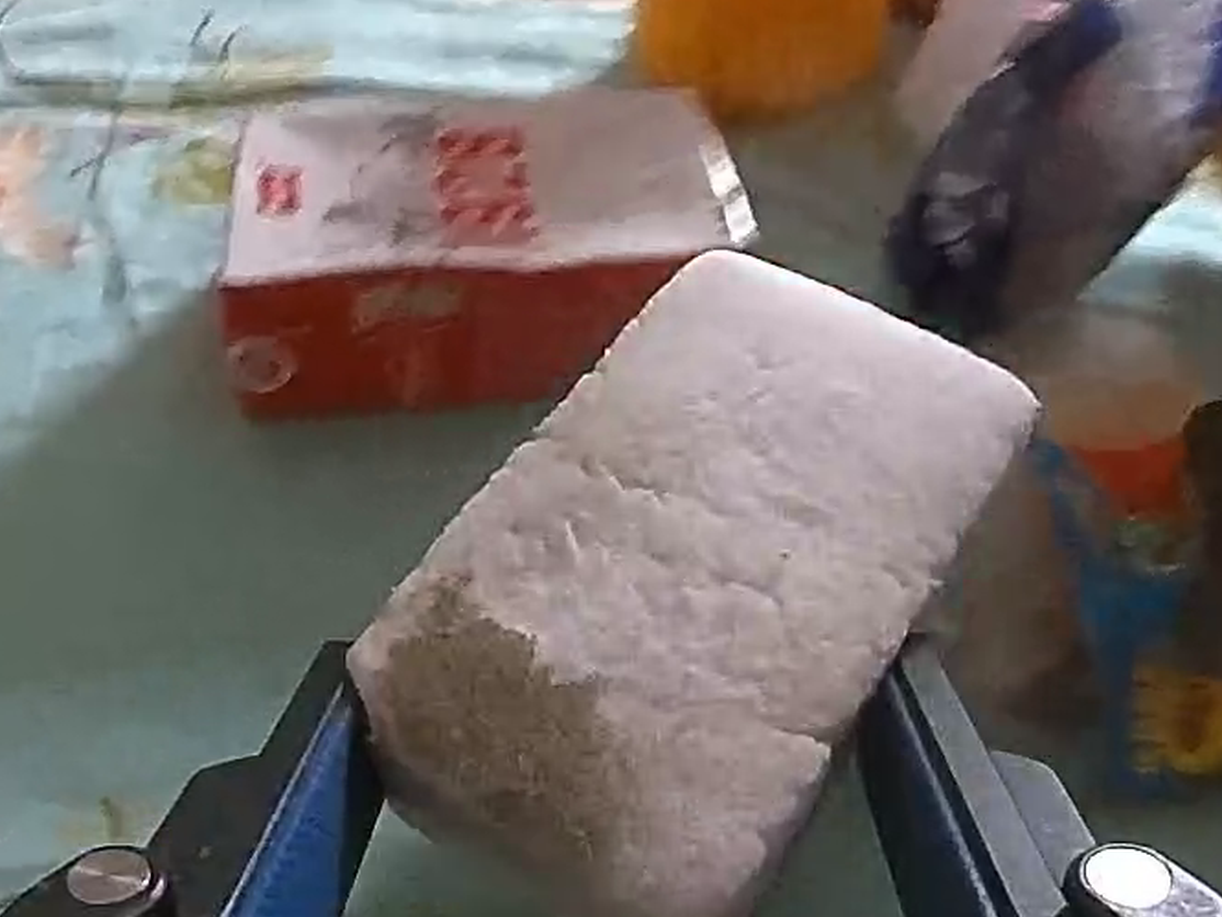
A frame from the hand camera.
from the camera's view, the white rectangular foam block at [704, 566] is, relative to the red-and-white carton at [469, 254], on the right.
The vertical direction in the picture that takes the red-and-white carton at [469, 254] to the white rectangular foam block at [704, 566] is down.
Compared with the white rectangular foam block at [704, 566], the red-and-white carton at [469, 254] is, in distance from the camera, farther.
